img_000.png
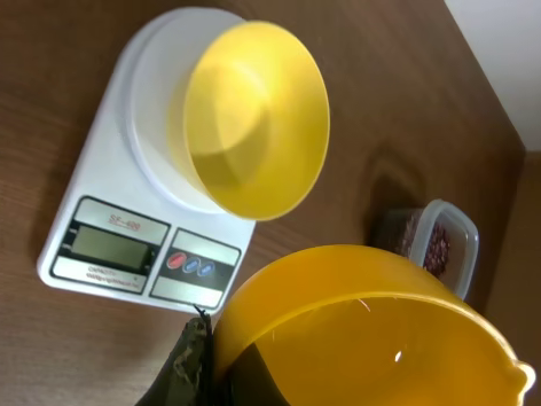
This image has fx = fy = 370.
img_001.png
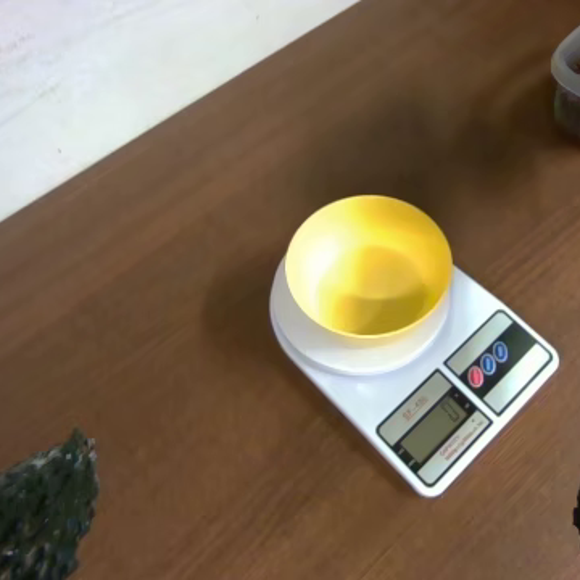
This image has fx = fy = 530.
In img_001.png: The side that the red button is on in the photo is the right.
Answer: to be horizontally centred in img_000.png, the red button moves right.
